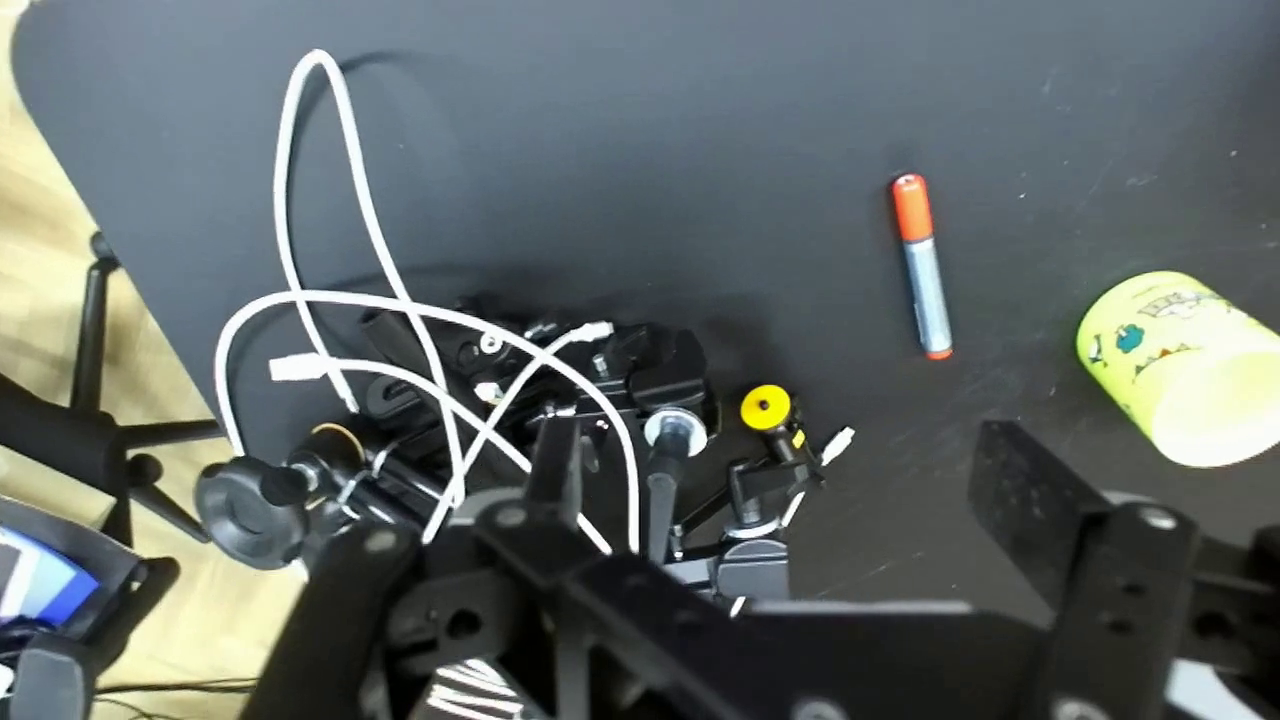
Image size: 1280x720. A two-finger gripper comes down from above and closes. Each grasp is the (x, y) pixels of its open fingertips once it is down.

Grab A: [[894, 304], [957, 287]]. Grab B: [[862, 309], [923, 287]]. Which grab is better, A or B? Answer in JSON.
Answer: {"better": "A", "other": "finger_hits_object"}

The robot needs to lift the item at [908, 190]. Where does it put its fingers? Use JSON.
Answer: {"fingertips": [[890, 276], [949, 259]]}

